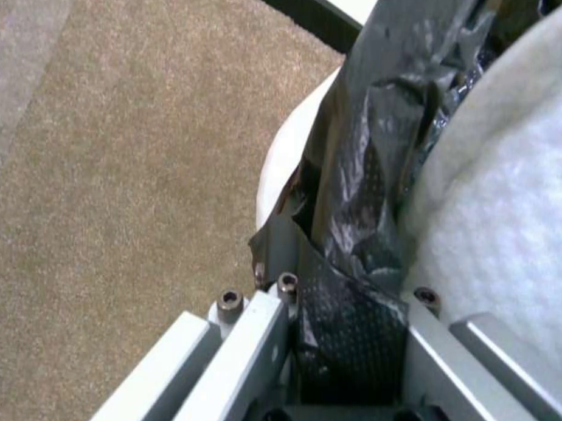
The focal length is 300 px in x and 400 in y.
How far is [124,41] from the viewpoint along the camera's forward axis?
37.5 centimetres

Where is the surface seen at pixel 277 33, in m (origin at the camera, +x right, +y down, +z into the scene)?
(-0.006, -0.206, 0.460)

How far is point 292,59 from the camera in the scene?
1.522ft

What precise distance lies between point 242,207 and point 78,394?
0.242m

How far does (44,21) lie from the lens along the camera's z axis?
13.54 inches

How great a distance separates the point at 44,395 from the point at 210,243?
20.7 centimetres

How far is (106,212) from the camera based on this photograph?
34.3 cm

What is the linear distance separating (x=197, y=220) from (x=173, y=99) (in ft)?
0.406

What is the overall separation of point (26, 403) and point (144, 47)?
328 mm

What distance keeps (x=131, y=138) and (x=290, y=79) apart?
237 millimetres

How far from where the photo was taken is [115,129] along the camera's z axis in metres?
0.357

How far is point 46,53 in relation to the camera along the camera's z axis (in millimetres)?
340

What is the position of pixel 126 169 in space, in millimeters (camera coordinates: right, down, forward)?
(-187, -37, 356)

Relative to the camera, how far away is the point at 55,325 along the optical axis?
313mm

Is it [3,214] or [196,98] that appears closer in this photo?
[3,214]

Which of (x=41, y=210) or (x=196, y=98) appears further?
(x=196, y=98)

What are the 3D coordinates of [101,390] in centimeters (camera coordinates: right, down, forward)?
(-19.6, 14.8, 32.0)

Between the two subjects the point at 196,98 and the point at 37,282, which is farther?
the point at 196,98

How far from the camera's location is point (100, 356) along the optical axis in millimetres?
324

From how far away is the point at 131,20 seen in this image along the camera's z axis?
0.381 metres
